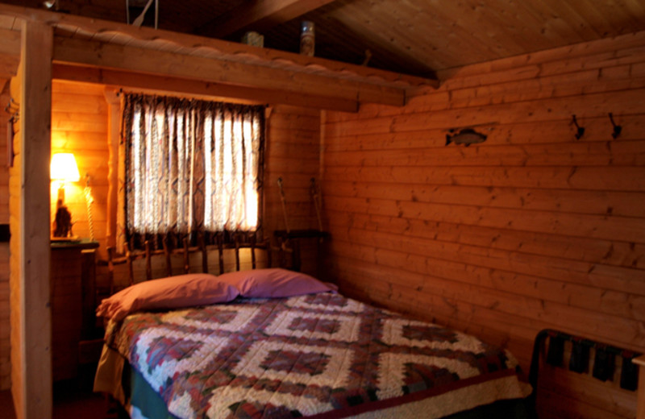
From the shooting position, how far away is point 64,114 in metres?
4.00

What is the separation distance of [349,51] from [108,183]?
223 centimetres

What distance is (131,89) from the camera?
13.6 feet

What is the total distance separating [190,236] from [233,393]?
239 cm

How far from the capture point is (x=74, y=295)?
13.1 feet

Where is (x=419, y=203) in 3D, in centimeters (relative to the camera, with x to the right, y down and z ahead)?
(80, -5, 431)

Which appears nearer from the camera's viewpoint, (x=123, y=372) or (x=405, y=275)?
(x=123, y=372)

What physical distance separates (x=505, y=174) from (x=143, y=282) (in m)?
2.75

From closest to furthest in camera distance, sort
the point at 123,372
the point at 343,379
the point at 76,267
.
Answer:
the point at 343,379
the point at 123,372
the point at 76,267

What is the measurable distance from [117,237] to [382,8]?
104 inches

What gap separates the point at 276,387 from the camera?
241 cm

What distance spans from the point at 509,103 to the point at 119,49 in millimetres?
2563

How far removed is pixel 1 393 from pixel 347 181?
10.8 ft

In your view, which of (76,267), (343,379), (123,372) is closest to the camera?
(343,379)

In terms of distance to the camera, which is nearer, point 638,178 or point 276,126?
point 638,178

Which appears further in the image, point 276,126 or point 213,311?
point 276,126

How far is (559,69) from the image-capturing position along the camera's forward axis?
3.34 metres

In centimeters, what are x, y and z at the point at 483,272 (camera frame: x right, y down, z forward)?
(116, 46, 378)

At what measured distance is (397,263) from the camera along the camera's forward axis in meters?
4.54

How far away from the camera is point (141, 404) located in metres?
2.88

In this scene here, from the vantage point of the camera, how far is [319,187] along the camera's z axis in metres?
5.45

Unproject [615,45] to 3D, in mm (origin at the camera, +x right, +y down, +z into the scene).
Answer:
(1712, -958, 3064)

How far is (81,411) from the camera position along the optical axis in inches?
140
